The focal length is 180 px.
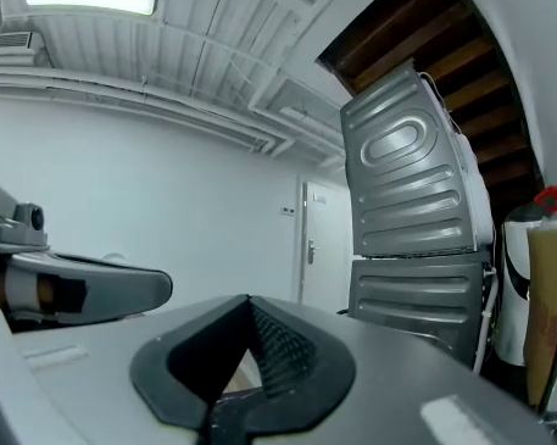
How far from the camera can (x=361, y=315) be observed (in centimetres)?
70.1

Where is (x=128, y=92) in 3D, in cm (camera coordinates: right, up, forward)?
(-141.2, 124.9, 114.0)

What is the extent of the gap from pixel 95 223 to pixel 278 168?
87.25 inches

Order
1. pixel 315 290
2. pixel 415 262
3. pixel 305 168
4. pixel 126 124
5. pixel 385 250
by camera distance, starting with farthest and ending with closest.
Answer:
pixel 305 168 → pixel 315 290 → pixel 126 124 → pixel 385 250 → pixel 415 262

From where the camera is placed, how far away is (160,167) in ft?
5.19

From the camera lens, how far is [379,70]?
109.4 cm

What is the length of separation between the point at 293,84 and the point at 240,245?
1810 mm

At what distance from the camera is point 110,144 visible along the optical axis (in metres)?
1.29

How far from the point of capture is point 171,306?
1521 mm

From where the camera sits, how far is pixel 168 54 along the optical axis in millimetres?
1099

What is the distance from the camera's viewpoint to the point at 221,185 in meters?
1.95

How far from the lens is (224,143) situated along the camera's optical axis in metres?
2.03

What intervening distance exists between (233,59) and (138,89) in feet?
3.09

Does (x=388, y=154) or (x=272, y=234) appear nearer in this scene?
(x=388, y=154)

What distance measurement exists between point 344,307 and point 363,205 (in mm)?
2541

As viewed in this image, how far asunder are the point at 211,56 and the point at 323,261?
2795mm

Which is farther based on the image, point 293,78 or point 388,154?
point 293,78

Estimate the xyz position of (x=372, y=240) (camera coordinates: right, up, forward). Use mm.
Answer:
(381, -78, 722)

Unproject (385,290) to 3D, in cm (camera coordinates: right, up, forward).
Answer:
(40.5, -25.8, 64.2)

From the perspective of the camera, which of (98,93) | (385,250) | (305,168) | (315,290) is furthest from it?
(305,168)

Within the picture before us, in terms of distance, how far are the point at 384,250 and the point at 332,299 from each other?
7.408 feet

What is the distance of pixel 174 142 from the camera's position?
169.0 centimetres

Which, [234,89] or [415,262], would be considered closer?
[415,262]
